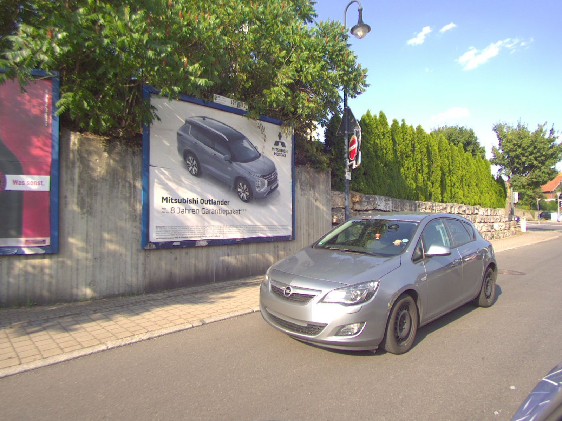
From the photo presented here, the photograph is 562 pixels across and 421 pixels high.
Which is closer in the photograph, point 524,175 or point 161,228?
point 161,228

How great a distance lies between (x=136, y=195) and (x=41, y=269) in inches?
69.6

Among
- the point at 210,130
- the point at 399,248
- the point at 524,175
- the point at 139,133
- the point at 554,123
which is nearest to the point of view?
the point at 399,248

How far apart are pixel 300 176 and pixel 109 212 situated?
465cm

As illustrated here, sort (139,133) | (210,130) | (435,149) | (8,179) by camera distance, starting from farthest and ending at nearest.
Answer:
(435,149)
(210,130)
(139,133)
(8,179)

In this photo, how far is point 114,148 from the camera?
577 centimetres

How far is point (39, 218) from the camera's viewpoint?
5.28 m

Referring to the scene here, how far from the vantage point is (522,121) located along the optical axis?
923 inches

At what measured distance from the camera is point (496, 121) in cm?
2580

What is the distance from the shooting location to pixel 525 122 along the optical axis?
23430mm

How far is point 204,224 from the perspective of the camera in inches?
266

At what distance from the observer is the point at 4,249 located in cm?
508

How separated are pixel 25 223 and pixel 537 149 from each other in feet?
92.1

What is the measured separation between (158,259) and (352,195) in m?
6.21

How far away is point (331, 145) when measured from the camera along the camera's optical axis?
10961 mm

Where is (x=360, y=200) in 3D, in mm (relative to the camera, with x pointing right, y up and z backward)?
(2417, 299, -10626)

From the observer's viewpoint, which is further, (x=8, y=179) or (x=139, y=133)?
(x=139, y=133)

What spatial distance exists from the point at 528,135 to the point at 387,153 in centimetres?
1654

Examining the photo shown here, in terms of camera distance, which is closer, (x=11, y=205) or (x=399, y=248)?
(x=399, y=248)

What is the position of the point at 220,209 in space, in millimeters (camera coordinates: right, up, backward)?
(-1229, 17, -6994)

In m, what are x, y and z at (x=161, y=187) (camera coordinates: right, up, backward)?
(-2.13, 0.39, -6.16)

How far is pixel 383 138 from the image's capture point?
1275 cm

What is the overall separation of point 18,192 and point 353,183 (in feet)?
28.2
